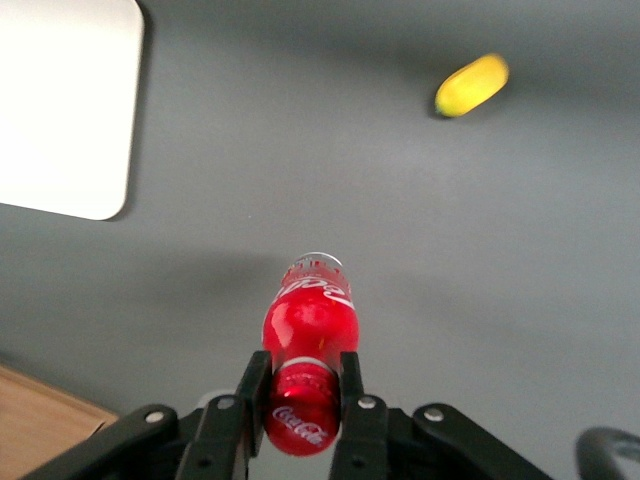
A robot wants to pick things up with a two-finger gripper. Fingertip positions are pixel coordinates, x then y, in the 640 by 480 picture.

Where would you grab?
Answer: [[452, 64], [479, 112]]

